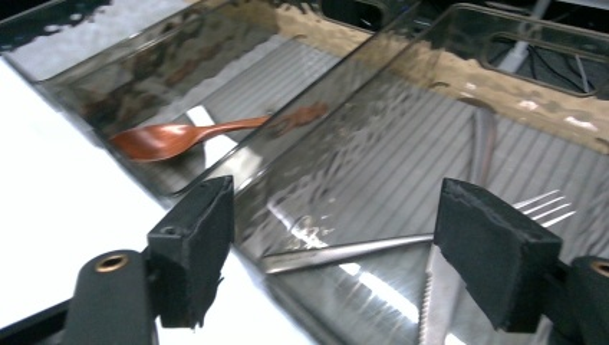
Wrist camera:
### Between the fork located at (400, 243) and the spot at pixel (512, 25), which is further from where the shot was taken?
spot at pixel (512, 25)

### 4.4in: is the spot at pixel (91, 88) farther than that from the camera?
yes

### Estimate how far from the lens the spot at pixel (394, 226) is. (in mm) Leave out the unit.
218

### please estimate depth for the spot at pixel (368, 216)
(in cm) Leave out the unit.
22.5

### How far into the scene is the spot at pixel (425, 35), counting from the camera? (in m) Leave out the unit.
0.237

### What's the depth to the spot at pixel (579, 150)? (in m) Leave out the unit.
0.244

